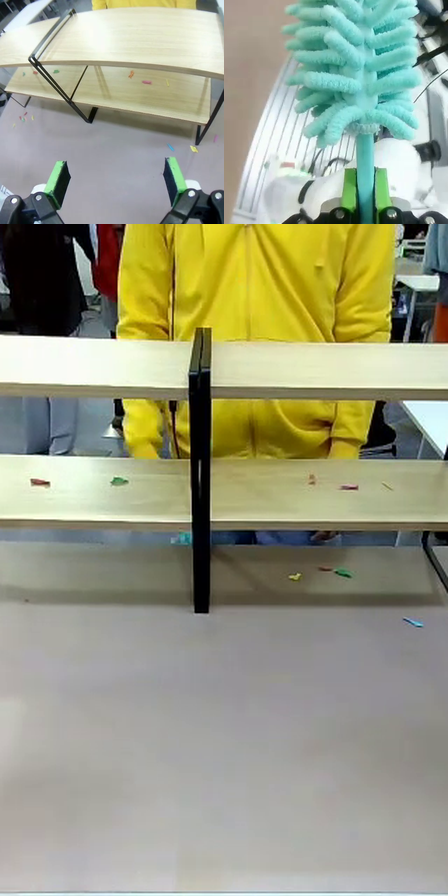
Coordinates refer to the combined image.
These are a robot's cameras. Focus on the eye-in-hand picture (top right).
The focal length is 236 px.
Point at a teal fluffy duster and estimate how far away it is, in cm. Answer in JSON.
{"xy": [352, 49], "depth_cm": 10.0}
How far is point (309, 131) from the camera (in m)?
0.116
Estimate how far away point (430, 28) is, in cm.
258.8
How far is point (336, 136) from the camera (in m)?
0.106
